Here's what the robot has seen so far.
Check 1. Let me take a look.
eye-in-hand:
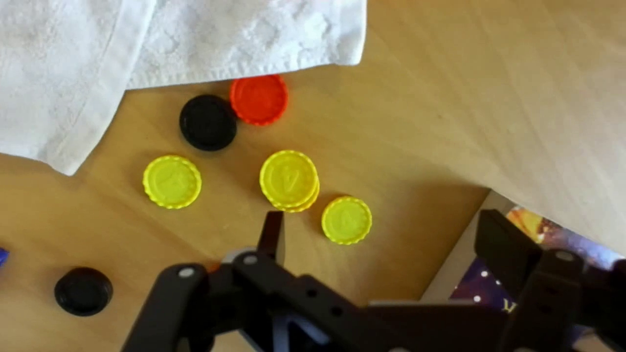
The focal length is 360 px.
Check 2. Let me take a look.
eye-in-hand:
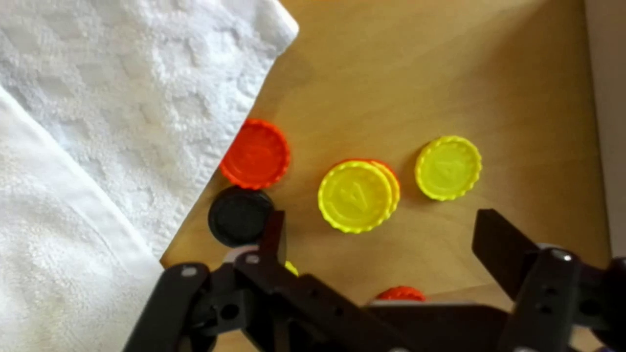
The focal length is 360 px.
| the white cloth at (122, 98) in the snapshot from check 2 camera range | 13.7 centimetres. |
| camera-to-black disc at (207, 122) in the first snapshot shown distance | 20.0 centimetres. |
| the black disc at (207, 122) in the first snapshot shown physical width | 3.1 centimetres. |
